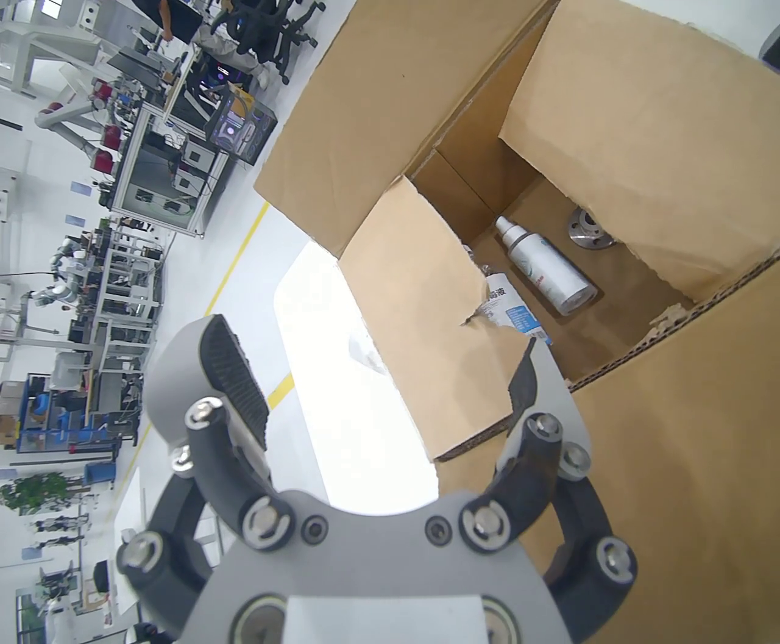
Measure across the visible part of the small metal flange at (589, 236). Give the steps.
Real size ~ 4.6 cm
Opposite edges: (570, 217), (602, 249)
Apparent size = sqrt((602 - 570)**2 + (249 - 217)**2) = 45 px
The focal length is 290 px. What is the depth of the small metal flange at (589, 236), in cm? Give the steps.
Depth = focal length * real size / apparent size = 290 * 4.6 / 45 = 29.6 cm
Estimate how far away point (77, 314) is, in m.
4.107
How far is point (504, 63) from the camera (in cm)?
23.0
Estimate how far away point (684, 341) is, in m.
0.134
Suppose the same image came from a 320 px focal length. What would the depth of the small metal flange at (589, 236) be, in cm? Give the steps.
Depth = focal length * real size / apparent size = 320 * 4.6 / 45 = 32.7 cm
